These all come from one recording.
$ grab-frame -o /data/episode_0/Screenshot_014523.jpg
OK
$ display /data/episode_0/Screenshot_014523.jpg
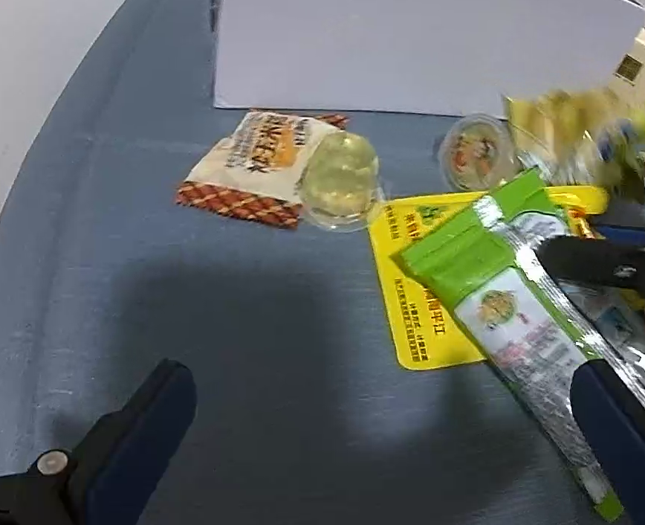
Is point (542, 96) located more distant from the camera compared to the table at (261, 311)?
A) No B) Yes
B)
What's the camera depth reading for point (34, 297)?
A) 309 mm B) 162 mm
B)
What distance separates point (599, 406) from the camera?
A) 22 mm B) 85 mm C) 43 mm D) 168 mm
B)
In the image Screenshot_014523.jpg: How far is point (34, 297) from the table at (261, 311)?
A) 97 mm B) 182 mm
A)
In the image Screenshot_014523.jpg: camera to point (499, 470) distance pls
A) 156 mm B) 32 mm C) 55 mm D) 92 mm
A)
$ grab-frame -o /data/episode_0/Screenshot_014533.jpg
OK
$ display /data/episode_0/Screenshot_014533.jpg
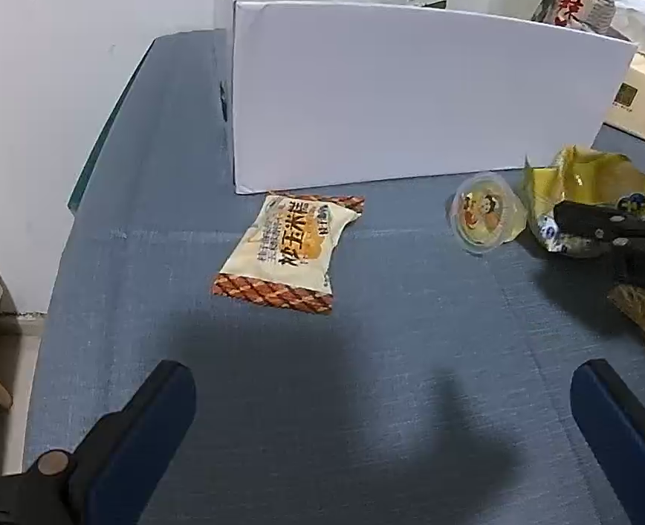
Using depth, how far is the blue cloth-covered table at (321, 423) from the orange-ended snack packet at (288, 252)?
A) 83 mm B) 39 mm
A)
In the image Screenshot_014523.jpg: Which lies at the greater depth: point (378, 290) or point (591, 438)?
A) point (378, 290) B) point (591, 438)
A)
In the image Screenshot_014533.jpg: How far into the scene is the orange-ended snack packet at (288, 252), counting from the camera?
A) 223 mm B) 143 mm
A)
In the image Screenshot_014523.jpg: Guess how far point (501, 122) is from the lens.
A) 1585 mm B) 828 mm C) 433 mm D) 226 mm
D)
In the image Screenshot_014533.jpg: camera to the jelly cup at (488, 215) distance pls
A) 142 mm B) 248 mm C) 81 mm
B)
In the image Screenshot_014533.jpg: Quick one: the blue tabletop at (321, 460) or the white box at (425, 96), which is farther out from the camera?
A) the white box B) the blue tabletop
A)
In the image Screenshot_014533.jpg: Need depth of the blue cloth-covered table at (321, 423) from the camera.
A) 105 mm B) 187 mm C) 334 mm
B)
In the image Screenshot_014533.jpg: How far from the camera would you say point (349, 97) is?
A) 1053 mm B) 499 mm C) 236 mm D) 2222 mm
C)
